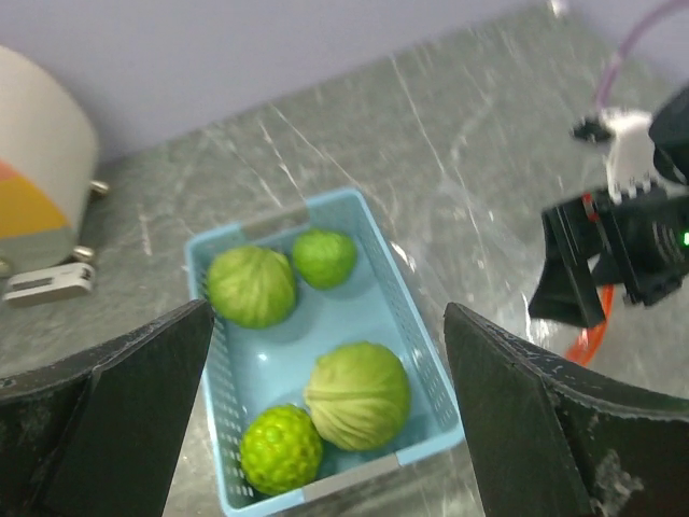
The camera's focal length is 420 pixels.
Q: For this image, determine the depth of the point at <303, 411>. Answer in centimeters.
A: About 39.2 cm
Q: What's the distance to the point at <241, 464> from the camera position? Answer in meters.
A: About 0.381 m
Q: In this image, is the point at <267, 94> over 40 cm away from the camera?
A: Yep
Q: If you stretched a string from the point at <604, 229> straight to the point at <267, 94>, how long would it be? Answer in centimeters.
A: About 58.3 cm
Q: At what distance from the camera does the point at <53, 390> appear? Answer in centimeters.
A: About 7.3 cm
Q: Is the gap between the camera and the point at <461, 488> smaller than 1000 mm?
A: Yep
